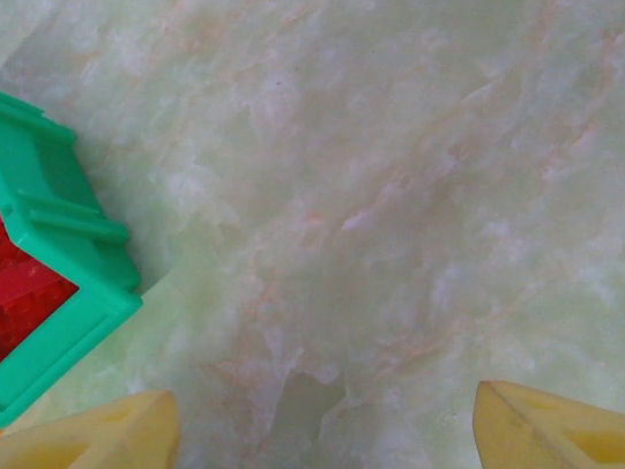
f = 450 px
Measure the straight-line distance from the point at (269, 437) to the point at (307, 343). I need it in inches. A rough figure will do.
About 2 in, straight-line.
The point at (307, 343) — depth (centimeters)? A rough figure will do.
Maybe 23 cm.
